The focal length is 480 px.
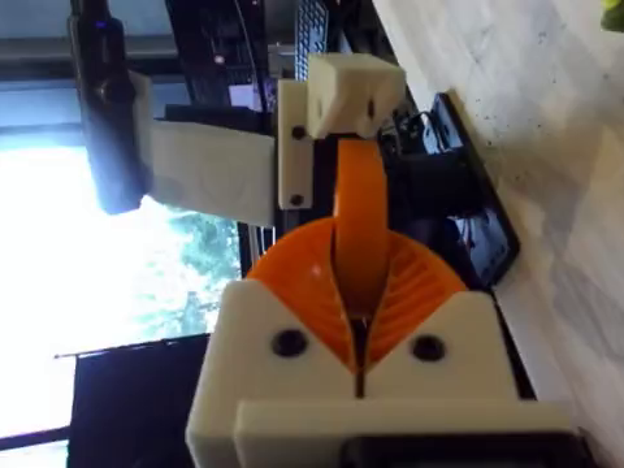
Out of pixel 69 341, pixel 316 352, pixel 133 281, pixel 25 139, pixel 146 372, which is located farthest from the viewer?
pixel 25 139

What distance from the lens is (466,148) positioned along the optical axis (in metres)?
0.442

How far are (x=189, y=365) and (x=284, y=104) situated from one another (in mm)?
2327

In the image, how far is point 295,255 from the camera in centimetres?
17.6

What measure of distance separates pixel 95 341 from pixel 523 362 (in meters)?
3.109

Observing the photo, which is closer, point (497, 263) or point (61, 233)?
point (497, 263)

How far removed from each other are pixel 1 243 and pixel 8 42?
51.73 inches

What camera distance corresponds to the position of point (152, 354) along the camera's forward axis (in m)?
2.418

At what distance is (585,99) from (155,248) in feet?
11.124

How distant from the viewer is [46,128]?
3619mm

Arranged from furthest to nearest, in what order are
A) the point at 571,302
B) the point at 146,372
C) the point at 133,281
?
1. the point at 133,281
2. the point at 146,372
3. the point at 571,302

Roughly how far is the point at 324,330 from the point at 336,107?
99 millimetres

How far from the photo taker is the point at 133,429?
2.212m

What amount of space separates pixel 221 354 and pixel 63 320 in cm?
335.4

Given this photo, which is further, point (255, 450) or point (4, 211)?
point (4, 211)

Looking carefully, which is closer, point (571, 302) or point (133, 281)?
point (571, 302)

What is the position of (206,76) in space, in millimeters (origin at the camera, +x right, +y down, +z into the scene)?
(-541, -813, 2478)

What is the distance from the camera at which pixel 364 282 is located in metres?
0.175

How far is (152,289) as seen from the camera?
3.272 metres

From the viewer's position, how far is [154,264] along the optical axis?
11.050ft

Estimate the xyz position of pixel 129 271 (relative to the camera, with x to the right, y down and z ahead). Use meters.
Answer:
(-1.228, 0.250, 3.318)

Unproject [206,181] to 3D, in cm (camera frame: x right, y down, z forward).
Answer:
(-6.8, -3.4, 31.1)

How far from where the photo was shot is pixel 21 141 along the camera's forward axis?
3633 millimetres
